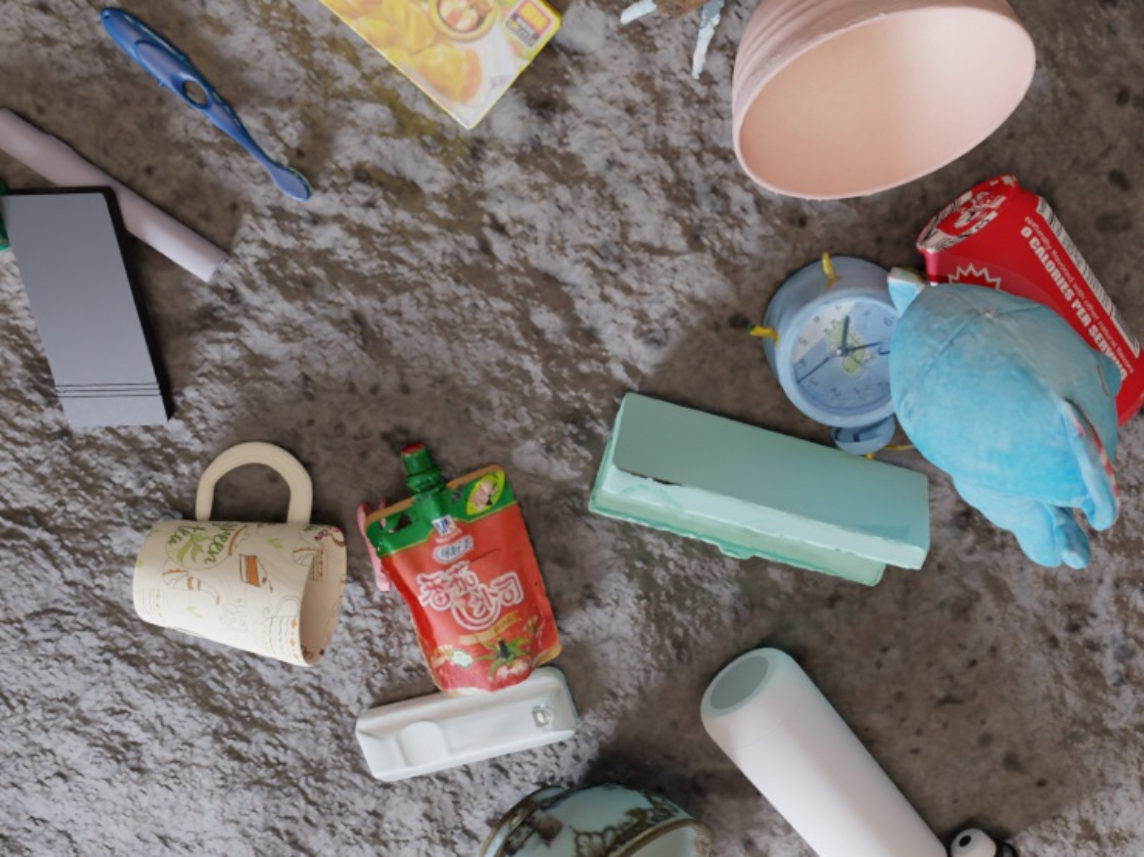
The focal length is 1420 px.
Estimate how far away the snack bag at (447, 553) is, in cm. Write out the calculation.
Opposite edges: (416, 442), (495, 691)
True size ≈ 15.3 cm
Size in pixels = sqrt((495 - 416)^2 + (691 - 442)^2) = 261 px
Distance = focal length * true size / size in pixels = 1420 * 15.3 / 261 = 83.2 cm
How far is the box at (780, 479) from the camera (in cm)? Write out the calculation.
Opposite edges: (602, 453), (930, 545)
True size ≈ 19.8 cm
Size in pixels = sqrt((930 - 602)^2 + (545 - 453)^2) = 341 px
Distance = focal length * true size / size in pixels = 1420 * 19.8 / 341 = 82.5 cm
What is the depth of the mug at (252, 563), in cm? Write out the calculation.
Opposite edges: (255, 441), (255, 655)
True size ≈ 12.2 cm
Size in pixels = 655 - 441 = 214 px
Distance = focal length * true size / size in pixels = 1420 * 12.2 / 214 = 81.0 cm
